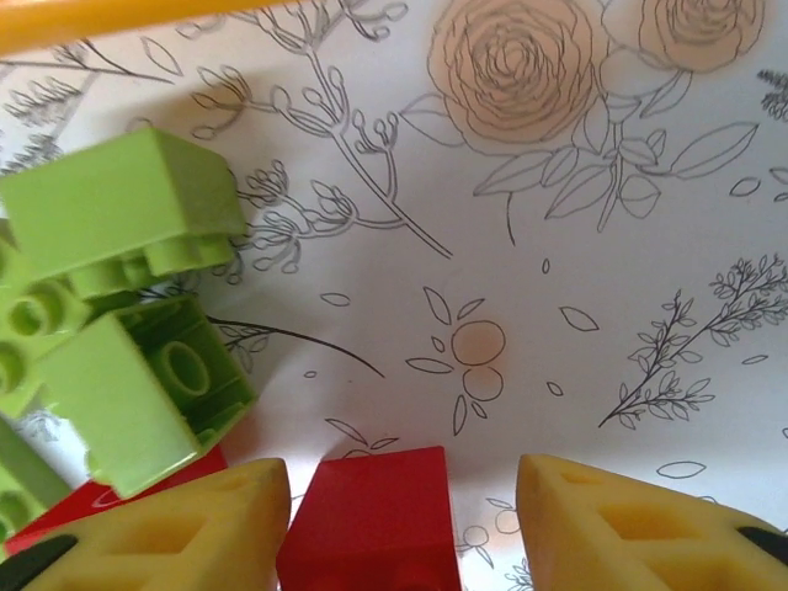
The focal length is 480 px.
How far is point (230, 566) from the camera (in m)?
0.064
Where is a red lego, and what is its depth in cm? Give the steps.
Position in the image: (371, 528)
Opposite edges: (286, 538), (451, 518)
Apparent size = sqrt((451 - 286)**2 + (538 - 518)**2) = 166 px
True size ~ 3.0 cm
Distance = focal length * true size / apparent size = 480 * 3.0 / 166 = 8.7 cm
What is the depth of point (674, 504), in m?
0.069
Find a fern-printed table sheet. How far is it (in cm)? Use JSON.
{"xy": [512, 249], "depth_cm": 11.2}
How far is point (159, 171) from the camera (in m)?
0.083
